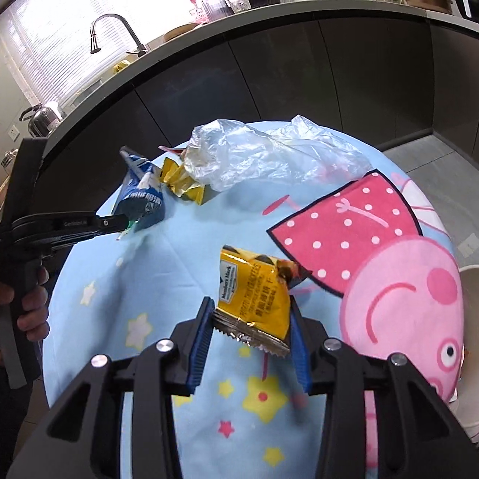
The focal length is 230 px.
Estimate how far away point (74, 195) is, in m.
0.732
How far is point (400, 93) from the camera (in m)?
0.717
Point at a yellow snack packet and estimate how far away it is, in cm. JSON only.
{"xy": [252, 311], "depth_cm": 10.7}
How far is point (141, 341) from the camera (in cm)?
18.0
